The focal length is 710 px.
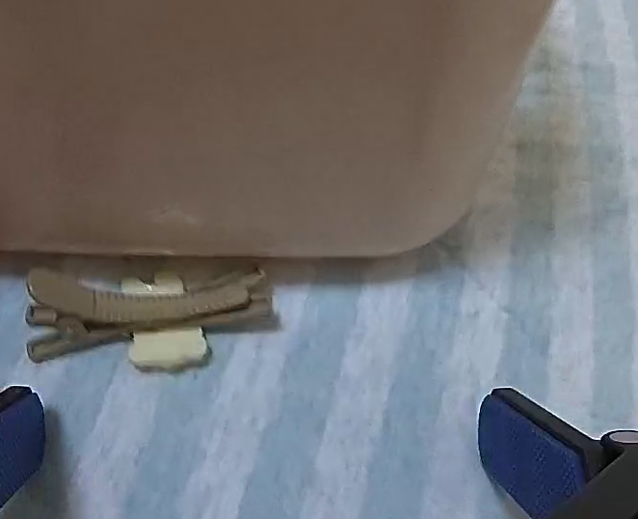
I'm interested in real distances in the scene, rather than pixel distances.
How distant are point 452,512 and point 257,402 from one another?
49 millimetres

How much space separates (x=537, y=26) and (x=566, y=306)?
78mm

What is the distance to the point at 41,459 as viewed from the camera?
137 millimetres

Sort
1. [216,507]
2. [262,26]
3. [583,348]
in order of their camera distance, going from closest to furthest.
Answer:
[262,26] < [216,507] < [583,348]

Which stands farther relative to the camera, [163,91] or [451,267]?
[451,267]

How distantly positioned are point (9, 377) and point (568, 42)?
21.6 cm

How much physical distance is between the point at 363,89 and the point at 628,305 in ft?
0.332

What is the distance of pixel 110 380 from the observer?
6.15 inches

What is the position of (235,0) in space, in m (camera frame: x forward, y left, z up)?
(0.108, 0.013, 0.041)

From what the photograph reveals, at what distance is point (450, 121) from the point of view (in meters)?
0.137

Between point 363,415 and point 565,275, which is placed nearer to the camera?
point 363,415

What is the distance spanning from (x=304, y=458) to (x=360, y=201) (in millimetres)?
56

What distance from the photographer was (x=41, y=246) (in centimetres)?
15.9

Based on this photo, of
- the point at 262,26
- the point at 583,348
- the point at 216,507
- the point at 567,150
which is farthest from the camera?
the point at 567,150

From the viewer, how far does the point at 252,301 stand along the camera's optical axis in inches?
6.50

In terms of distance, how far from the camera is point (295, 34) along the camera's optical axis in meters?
0.115

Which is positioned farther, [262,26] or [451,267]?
[451,267]

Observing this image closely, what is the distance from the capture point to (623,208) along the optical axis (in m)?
0.199

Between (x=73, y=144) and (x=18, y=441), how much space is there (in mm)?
57

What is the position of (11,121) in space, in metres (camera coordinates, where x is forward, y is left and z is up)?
(0.125, 0.058, 0.026)

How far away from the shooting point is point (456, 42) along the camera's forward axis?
0.392 ft

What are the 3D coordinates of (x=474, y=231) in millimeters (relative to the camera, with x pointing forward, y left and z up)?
(189, -42, 7)

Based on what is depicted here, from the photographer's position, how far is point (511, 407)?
0.130 m
